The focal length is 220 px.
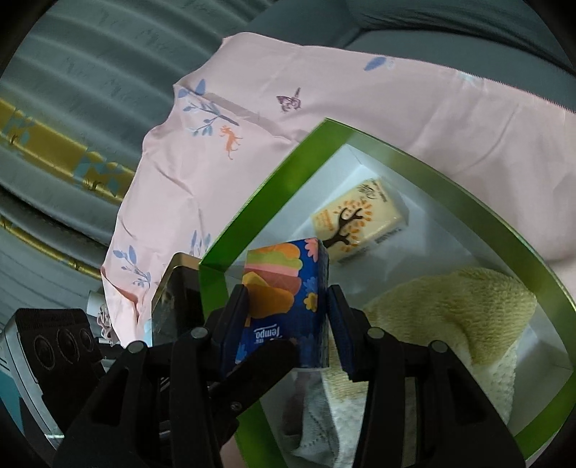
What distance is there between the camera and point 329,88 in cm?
30.3

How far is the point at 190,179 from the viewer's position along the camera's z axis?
510mm

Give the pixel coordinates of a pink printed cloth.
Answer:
(324, 90)

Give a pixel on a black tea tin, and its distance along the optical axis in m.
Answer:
(170, 299), 0.208 m

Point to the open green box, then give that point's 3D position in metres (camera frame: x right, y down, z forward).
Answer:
(259, 202), at (-0.028, -0.031, 0.204)

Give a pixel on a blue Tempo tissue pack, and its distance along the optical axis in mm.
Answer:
(281, 281), 115 mm

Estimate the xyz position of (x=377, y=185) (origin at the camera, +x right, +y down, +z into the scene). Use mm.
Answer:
(70, -40, 163)

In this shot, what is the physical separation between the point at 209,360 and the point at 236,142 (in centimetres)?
44.0

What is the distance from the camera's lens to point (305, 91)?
0.332 metres

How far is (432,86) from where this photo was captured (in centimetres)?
18.6

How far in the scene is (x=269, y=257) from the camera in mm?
124

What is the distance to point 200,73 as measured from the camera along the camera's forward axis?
42.3 cm

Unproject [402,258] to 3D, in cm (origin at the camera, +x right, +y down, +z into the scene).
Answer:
(8.8, 1.8, 15.5)

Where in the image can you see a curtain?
(72,108)

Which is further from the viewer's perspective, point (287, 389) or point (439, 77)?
point (439, 77)

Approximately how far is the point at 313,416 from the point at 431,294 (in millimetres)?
117

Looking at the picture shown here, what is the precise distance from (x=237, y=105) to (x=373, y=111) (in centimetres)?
29.2

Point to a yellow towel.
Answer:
[450, 306]

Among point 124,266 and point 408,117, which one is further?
point 124,266

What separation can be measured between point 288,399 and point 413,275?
0.144 metres

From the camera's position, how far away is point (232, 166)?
428 mm

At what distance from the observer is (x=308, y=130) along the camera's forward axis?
30.5cm

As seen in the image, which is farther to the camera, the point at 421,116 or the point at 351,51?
the point at 351,51
